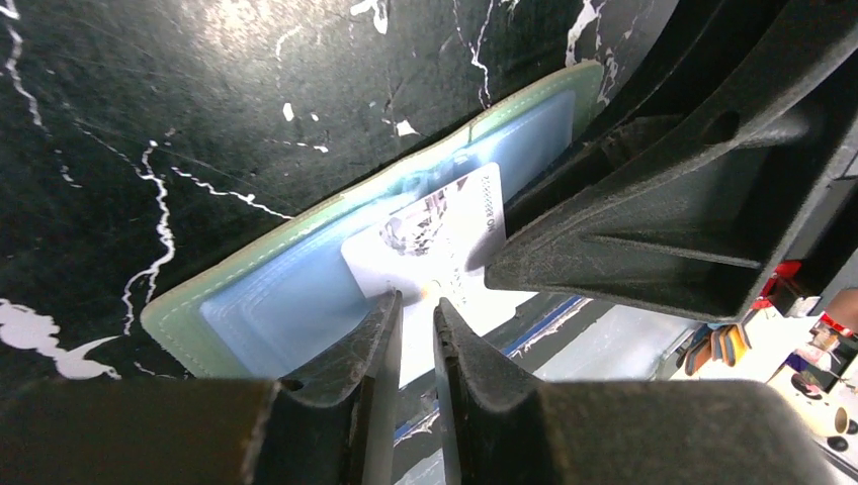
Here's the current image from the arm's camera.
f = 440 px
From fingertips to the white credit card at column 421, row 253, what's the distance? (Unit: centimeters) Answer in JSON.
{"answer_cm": 1.7}
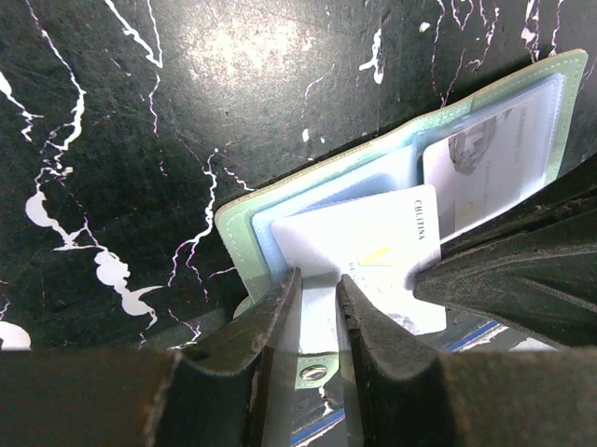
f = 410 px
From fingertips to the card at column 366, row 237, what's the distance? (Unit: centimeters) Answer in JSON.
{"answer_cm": 2.4}
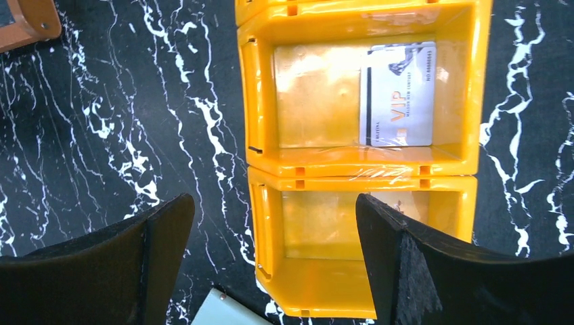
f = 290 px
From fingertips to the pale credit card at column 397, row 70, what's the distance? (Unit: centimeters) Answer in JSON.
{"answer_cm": 18.2}
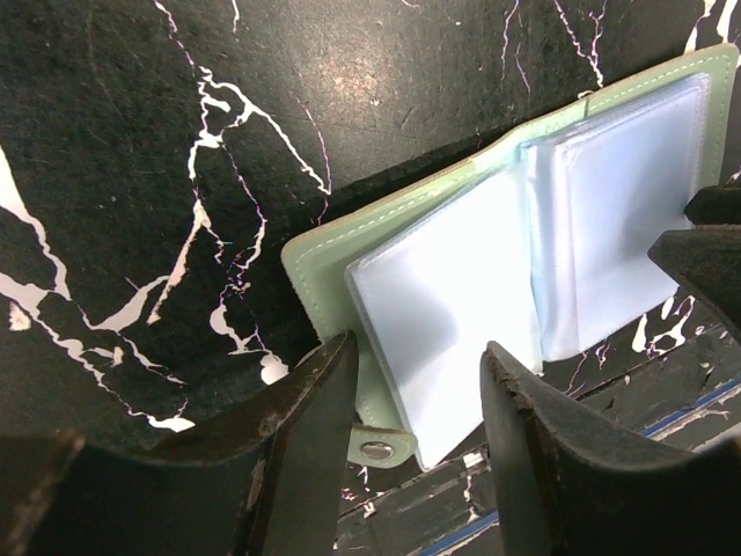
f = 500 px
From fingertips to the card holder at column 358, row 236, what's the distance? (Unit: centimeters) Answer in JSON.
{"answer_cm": 3.6}
